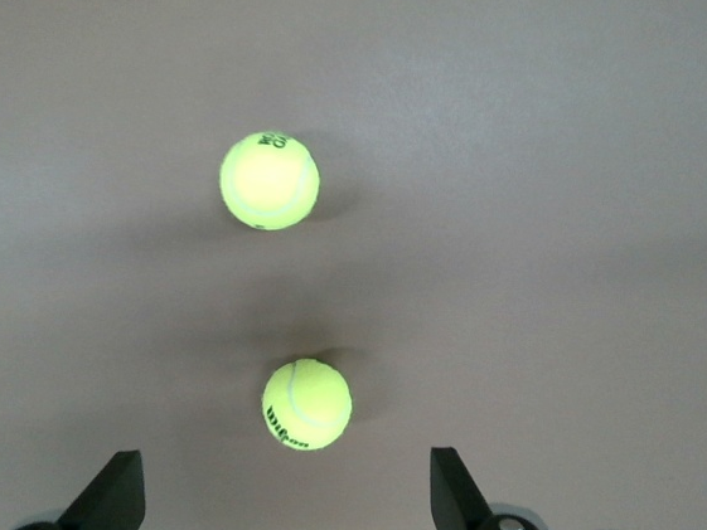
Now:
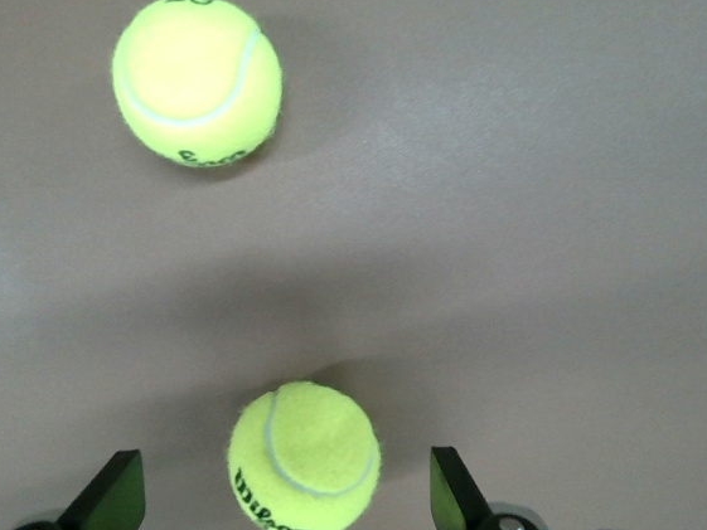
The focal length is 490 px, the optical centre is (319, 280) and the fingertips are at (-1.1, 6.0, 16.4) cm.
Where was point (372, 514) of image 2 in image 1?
[343, 439]
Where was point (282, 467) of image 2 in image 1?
[296, 408]
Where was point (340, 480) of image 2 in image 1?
[328, 418]
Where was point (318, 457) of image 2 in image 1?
[317, 405]
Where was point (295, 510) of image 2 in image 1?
[301, 432]
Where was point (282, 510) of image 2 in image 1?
[294, 431]
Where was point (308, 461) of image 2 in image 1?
[311, 407]
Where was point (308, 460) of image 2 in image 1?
[311, 406]
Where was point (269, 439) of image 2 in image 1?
[290, 392]
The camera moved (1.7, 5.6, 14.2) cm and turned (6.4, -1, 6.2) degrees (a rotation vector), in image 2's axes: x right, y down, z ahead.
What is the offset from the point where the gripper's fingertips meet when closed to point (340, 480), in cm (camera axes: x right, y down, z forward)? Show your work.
Same point in image 1: (328, 418)
Lens distortion: small
With the camera's turn undone = (328, 418) rotated by (-6.4, 1, -6.2) degrees = (356, 477)
Disparity in x = 356 − 340 = 16 px
Pixels from centre = 356 − 319 = 37 px
Depth = (focal length × move right − pixels from centre × move ahead) ÷ disparity = (490 × 1.7 − 37 × 14.2) ÷ 16 = (833 − 525.4) ÷ 16 = 307.6 ÷ 16 = 19.2 cm
Right of the camera = (x − centre x) × depth ÷ focal length = (340 − 319) × 19.2 ÷ 490 = 0.8 cm
Down from the camera = (y − centre y) × depth ÷ focal length = (480 − 280) × 19.2 ÷ 490 = 7.8 cm
Offset = (right, down, depth) − fingertips = (0.8, 7.8, 19.2) − (-1.1, 6.0, 16.4) = (1.9, 1.8, 2.8) cm
Between the fingers? no
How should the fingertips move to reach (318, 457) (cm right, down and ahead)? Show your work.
Same point in image 1: (317, 405)
Lens distortion: small
With the camera's turn undone = (317, 405) rotated by (-6.4, 1, -6.2) degrees = (343, 464)
Disparity in x = 343 − 318 = 25 px
Pixels from centre = 343 − 319 = 24 px
Depth = (focal length × move right − pixels from centre × move ahead) ÷ disparity = (490 × 1.7 − 24 × 14.2) ÷ 25 = (833 − 340.8) ÷ 25 = 492.2 ÷ 25 = 19.7 cm
Right of the camera = (x − centre x) × depth ÷ focal length = (318 − 319) × 19.7 ÷ 490 = 0.0 cm
Down from the camera = (y − centre y) × depth ÷ focal length = (457 − 280) × 19.7 ÷ 490 = 7.1 cm
Offset = (right, down, depth) − fingertips = (0.0, 7.1, 19.7) − (-1.1, 6.0, 16.4) = (1.1, 1.1, 3.3) cm
Between the fingers? no
